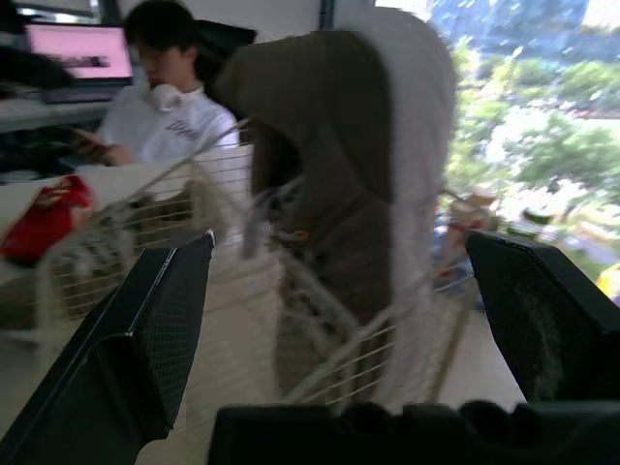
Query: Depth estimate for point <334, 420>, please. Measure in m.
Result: 0.049 m
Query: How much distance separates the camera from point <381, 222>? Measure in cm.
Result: 18.7 cm
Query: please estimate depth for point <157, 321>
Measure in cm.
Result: 6.7 cm
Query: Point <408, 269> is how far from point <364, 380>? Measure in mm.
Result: 68 mm
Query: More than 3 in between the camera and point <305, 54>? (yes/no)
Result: yes
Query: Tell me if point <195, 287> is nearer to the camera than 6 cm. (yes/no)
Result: no
